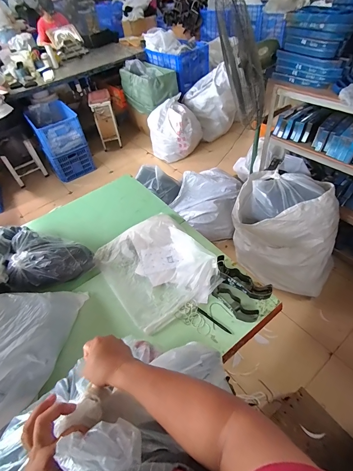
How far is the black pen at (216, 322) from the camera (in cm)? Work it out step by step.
Edge pixels: (196, 308), (232, 333)
Physical size across the line of sight ≈ 14.2 cm
Apparent size = √((232 − 196)² + (333 − 308)²) = 44 px
Focal length ≈ 260 px
Depth = focal length × physical size ÷ apparent size = 260 × 14.2 ÷ 44 = 83.9 cm
